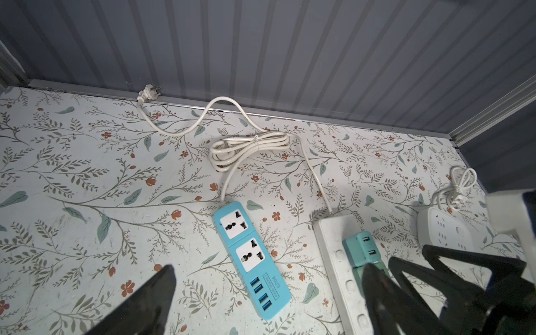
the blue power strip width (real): 0.050 m.
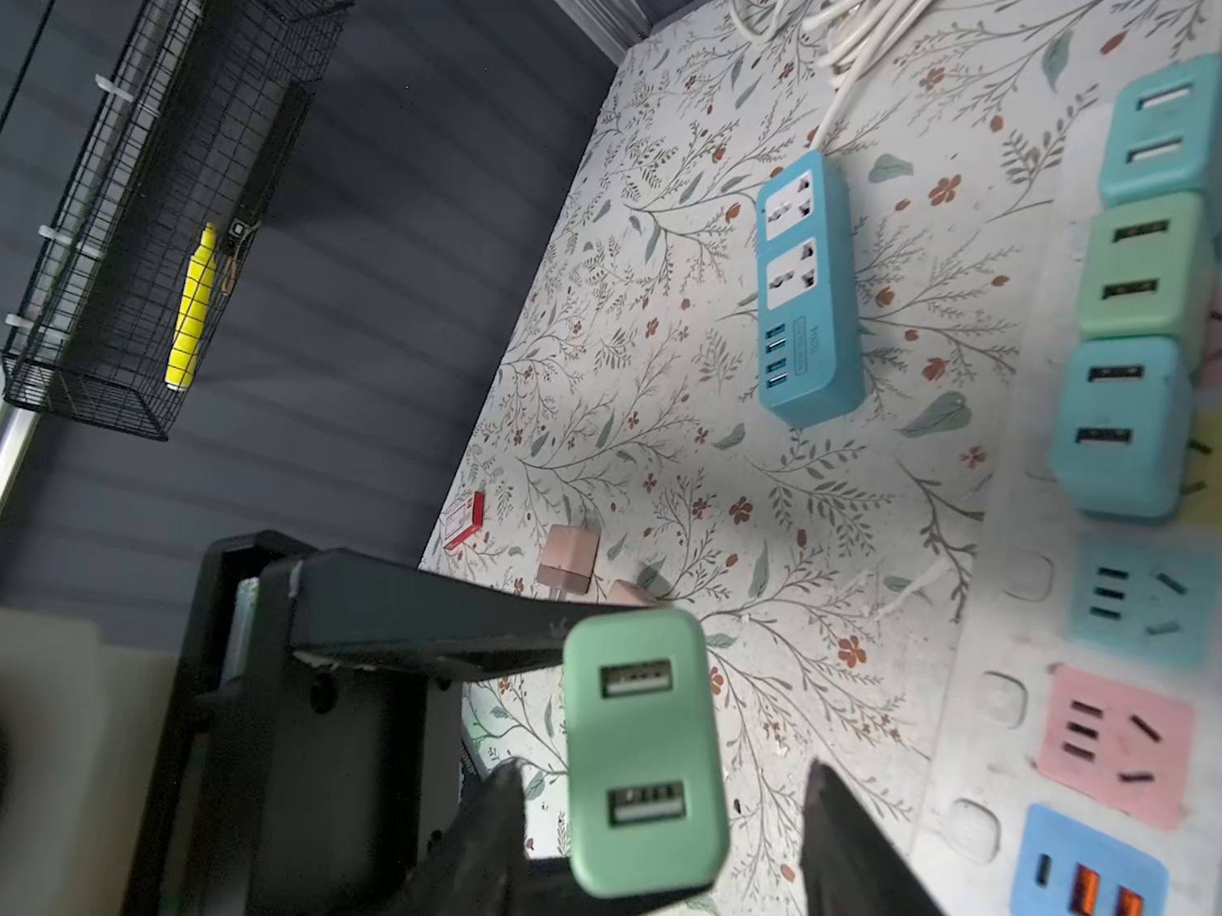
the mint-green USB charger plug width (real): 0.025 m.
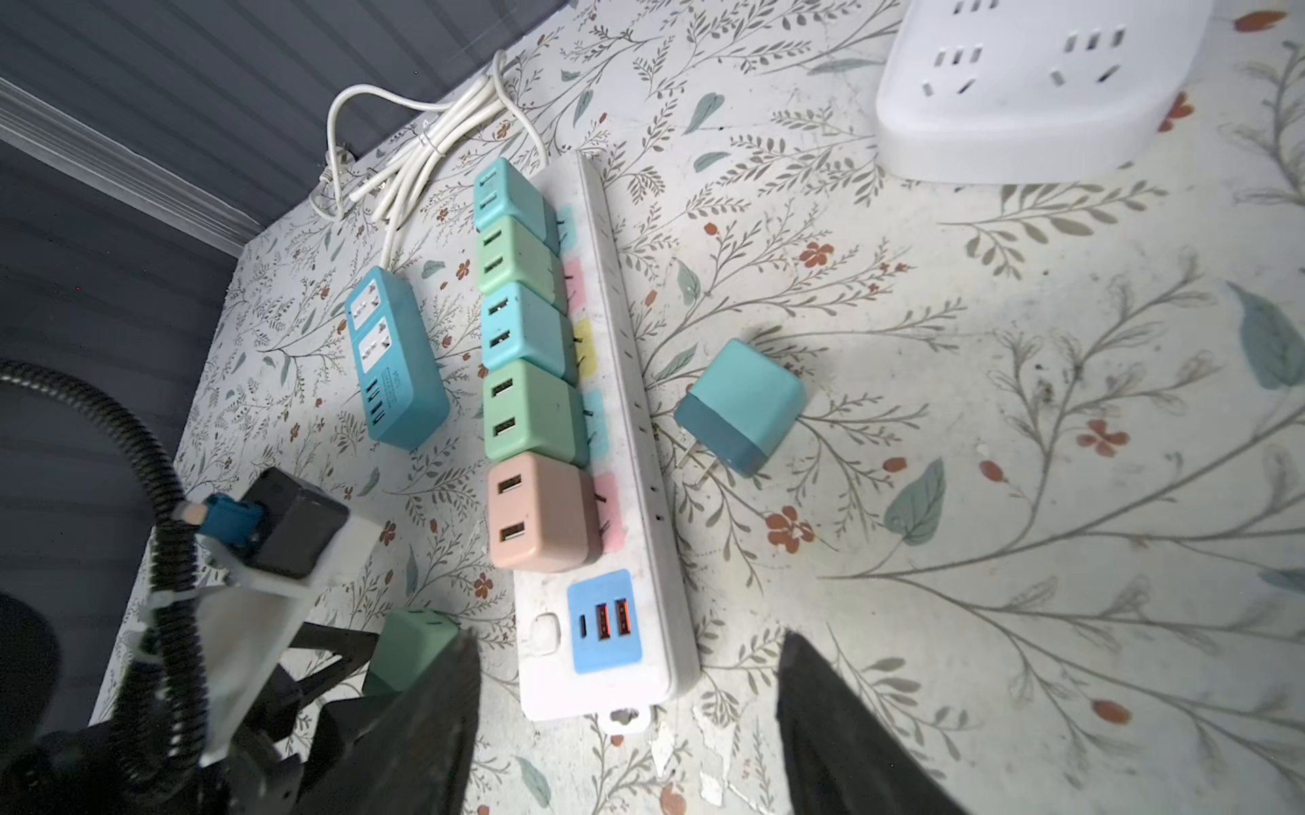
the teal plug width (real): 0.044 m.
